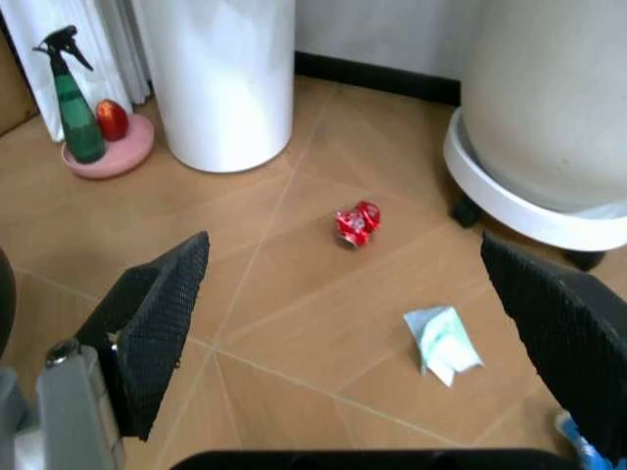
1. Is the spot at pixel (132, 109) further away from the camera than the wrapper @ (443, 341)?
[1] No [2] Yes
2
